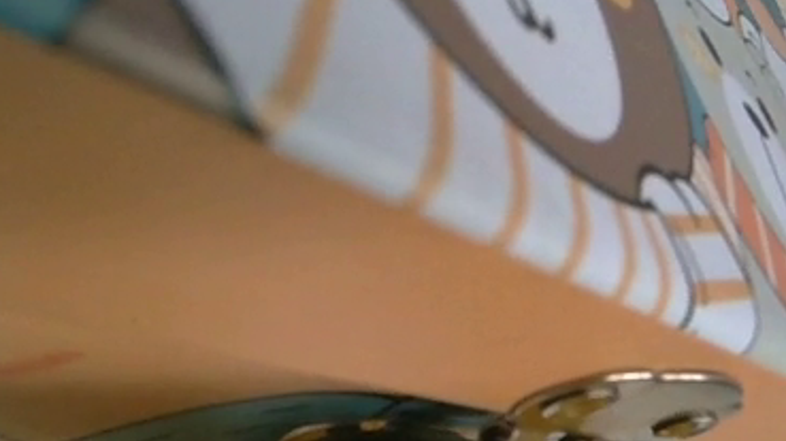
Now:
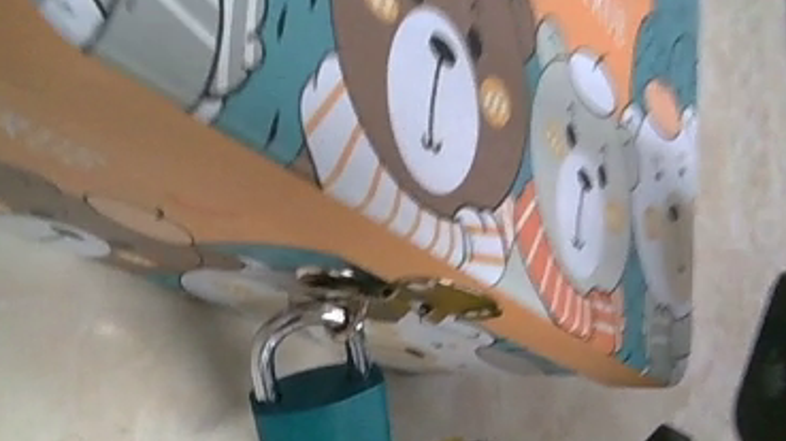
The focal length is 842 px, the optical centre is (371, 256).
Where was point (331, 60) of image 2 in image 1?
moved
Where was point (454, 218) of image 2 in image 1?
moved
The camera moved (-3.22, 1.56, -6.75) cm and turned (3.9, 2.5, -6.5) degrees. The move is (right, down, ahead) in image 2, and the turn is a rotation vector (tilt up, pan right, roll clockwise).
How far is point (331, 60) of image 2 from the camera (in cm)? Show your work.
Same point in image 1: it moved, so can't triangulate
Estimated depth ≈ 10.0 cm
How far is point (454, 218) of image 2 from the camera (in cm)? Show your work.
Same point in image 1: it moved, so can't triangulate
Estimated depth ≈ 12.0 cm
